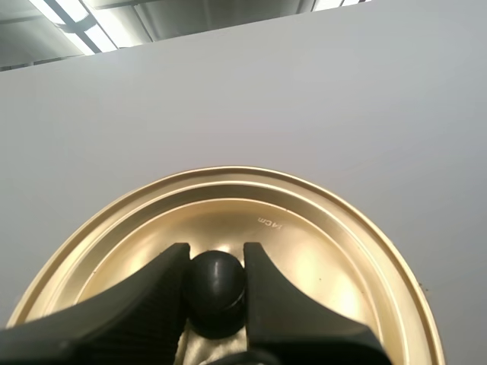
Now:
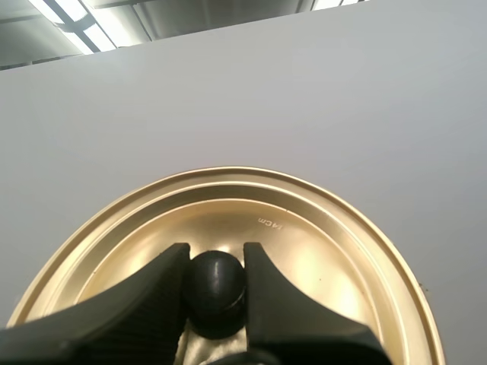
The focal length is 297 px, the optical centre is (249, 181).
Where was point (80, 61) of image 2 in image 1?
[81, 62]
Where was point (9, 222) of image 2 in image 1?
[9, 223]
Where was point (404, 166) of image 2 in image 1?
[406, 169]
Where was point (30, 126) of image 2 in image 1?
[31, 127]
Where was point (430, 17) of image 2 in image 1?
[432, 19]
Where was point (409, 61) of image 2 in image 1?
[411, 63]
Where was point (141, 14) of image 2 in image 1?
[142, 14]
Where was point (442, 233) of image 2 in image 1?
[445, 236]
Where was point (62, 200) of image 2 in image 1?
[62, 201]
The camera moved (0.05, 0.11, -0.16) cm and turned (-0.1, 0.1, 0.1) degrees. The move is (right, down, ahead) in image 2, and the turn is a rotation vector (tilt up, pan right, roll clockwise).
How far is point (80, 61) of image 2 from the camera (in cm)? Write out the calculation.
Same point in image 1: (81, 62)
Lens distortion: small
Corrected for the turn = (81, 62) rotated by (0.1, -0.1, -0.1) degrees = (80, 62)
Disparity in y = 62 - 61 = 1 px, too small to triangulate
Depth by eye ~ 37.4 cm
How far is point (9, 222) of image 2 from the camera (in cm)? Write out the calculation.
Same point in image 1: (9, 223)
Lens distortion: small
Corrected for the turn = (9, 223) rotated by (0.1, -0.1, -0.1) degrees = (8, 223)
Disparity in x = 8 - 9 = -1 px, too small to triangulate
Depth by eye ~ 25.6 cm
